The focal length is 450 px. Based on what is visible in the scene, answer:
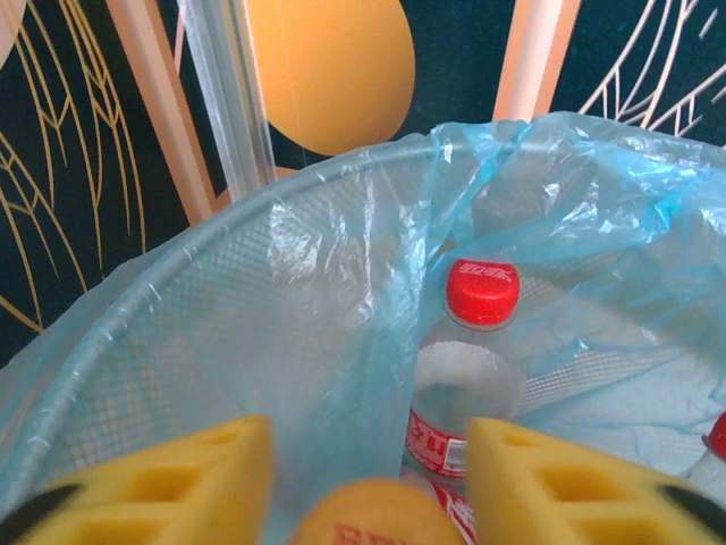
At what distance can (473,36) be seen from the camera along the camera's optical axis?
0.334m

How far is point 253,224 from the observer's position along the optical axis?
17.4 centimetres

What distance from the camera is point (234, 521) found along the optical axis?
7.0cm

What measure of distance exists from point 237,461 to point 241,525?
0.012 m

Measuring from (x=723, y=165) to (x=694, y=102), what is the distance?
0.708 ft

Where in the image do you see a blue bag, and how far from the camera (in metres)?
(340, 285), 0.191 metres

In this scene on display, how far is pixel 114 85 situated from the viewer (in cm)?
31.3

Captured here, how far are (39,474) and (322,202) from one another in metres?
0.127

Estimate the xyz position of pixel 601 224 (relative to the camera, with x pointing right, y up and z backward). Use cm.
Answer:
(9.2, 1.9, -16.9)

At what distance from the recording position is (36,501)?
0.060m

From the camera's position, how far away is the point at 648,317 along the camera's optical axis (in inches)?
7.26

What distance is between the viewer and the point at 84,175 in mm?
309

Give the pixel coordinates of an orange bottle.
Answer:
(369, 511)

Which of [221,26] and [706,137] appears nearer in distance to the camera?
[706,137]

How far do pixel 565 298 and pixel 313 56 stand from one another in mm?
304

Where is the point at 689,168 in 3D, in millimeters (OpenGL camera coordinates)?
(116, 38, -157)

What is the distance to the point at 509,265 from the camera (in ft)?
0.623

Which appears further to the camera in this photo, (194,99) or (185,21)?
(194,99)

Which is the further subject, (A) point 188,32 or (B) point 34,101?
(A) point 188,32

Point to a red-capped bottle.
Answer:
(472, 375)
